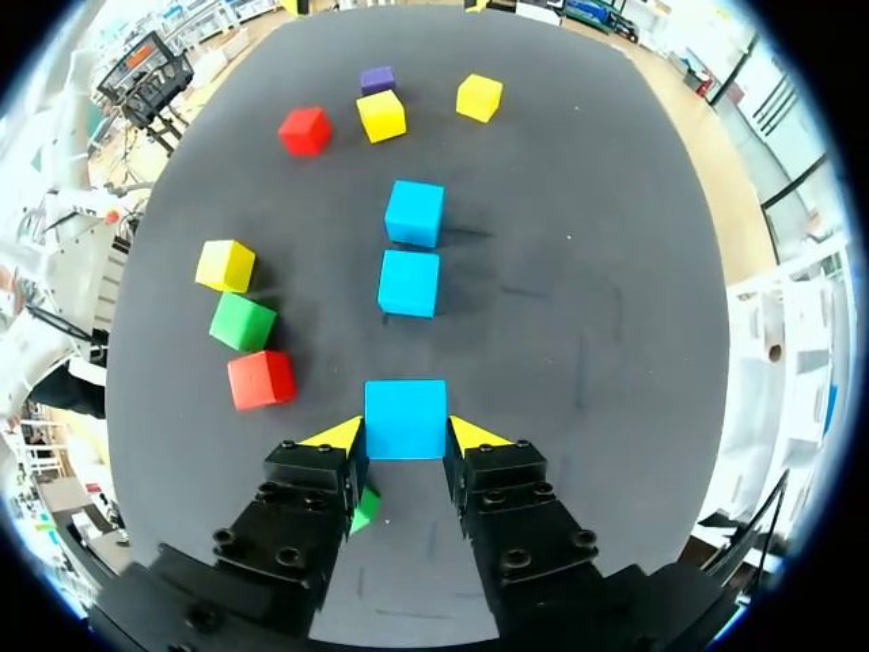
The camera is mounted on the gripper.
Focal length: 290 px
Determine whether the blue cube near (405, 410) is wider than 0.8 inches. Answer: yes
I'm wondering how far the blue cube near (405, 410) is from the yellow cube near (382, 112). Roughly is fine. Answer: My estimate is 8 inches.
